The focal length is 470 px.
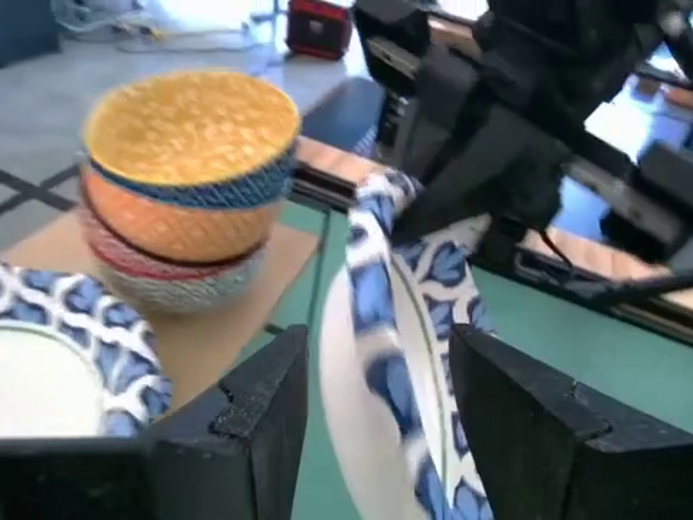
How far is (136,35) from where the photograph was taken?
3.366m

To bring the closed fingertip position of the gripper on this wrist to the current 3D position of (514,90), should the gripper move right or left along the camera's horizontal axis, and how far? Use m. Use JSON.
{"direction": "right", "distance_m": 0.067}

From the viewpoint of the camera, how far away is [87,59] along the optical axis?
3.024 meters

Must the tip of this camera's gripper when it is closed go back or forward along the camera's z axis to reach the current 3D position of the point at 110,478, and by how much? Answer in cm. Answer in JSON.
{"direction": "back", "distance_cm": 7.5}

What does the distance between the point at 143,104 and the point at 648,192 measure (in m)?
0.285

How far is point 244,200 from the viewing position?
26.1cm

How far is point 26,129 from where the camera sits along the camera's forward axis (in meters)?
2.235

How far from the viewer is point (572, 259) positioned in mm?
735

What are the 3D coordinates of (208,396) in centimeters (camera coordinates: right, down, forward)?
(-2.1, 2.0, 6.9)

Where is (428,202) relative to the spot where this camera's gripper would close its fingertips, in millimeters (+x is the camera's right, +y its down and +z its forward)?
(26, -44, 88)

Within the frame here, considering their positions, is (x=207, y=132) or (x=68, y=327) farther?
(x=207, y=132)

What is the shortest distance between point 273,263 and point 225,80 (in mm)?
151

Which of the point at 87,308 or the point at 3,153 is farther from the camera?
the point at 3,153

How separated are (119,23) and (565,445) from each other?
405.8cm

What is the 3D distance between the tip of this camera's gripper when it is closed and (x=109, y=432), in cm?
16.8

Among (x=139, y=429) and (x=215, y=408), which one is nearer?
(x=215, y=408)

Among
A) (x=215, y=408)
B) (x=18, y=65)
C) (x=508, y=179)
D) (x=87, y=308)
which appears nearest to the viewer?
(x=215, y=408)

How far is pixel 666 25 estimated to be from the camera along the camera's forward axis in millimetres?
173

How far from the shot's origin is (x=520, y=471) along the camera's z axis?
74mm

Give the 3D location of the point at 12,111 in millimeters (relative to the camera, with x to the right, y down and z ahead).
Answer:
(-1716, -759, 2342)

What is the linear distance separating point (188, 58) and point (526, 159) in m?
3.513

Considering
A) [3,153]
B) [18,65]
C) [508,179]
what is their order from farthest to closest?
[18,65], [3,153], [508,179]

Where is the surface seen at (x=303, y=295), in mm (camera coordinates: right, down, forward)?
(-58, 47, 623)

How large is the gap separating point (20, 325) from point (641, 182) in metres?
0.324

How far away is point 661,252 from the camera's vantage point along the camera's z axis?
8.25 inches

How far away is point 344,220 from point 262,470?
2.415ft

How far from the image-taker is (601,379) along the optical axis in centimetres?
59.3
